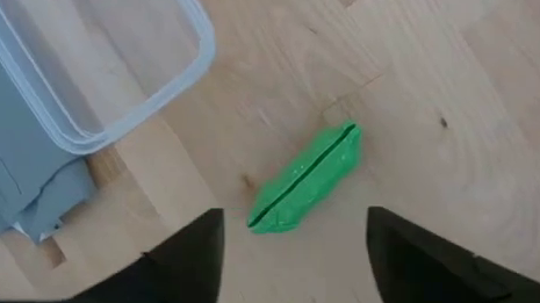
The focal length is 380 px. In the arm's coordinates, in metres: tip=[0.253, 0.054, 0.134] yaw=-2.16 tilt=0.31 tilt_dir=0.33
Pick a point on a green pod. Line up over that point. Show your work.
Green pod: pixel (294, 192)
Going straight down, the gripper lands at: (326, 158)
Gap right in the image ≈ -0.019 m
Gap up in the image ≈ -0.022 m
Image right, in the arm's axes = (cos(yaw), sin(yaw)) = (cos(-2.16), sin(-2.16)) = (-0.556, -0.831)
Image up, in the arm's axes = (-sin(yaw), cos(yaw)) = (0.831, -0.556)
Move = gap right · image right + gap up · image up = -0.019 · (-0.556, -0.831) + (-0.022) · (0.831, -0.556) = (-0.008, 0.028) m
Target = tip + move = (0.253, 0.054) + (-0.008, 0.028) = (0.245, 0.082) m
Distance to move = √((-0.008)² + 0.028²) = 0.029 m
Lined up already (within 0.02 m)? 0.029 ≥ 0.02, so no
